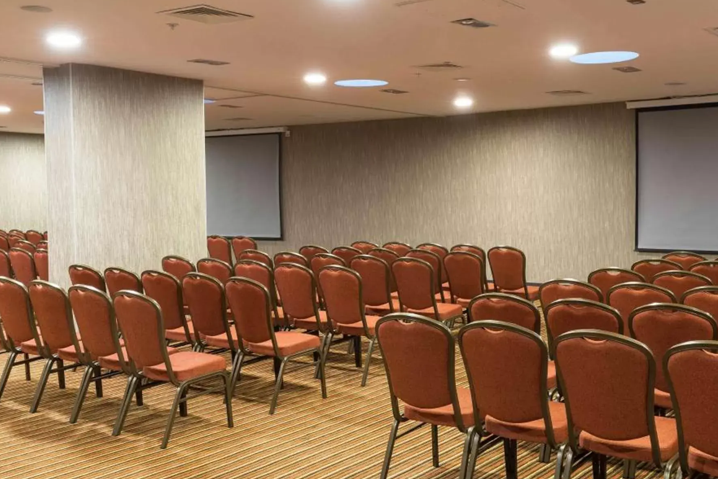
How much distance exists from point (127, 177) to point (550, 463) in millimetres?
6898

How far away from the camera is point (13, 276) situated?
10.7m

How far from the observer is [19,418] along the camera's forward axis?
21.3 ft

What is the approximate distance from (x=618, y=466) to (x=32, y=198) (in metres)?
19.3

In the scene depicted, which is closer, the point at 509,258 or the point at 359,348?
the point at 359,348

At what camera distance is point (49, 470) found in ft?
17.3

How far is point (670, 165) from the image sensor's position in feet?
45.4

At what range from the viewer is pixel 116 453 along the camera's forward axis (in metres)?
5.61

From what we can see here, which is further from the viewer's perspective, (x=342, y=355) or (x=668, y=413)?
(x=342, y=355)

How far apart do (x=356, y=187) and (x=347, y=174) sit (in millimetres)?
398

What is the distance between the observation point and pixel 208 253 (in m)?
12.2

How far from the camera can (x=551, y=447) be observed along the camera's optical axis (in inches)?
159

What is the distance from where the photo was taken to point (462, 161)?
16.7 m

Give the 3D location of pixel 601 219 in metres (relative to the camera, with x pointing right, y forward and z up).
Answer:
(4.36, 14.85, 0.37)

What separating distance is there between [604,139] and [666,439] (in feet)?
38.0

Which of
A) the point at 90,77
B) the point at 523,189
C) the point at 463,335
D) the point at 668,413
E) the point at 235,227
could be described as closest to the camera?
the point at 463,335

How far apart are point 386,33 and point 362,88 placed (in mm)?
4440

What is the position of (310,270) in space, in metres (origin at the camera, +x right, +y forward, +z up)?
(-0.47, 8.31, -0.30)

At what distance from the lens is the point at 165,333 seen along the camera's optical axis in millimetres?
6080

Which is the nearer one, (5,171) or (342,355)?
(342,355)

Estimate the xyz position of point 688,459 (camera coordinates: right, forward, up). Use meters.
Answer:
(1.46, 3.62, -0.98)

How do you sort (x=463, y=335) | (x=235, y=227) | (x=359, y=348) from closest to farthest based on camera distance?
(x=463, y=335)
(x=359, y=348)
(x=235, y=227)

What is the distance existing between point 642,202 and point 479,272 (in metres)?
6.10
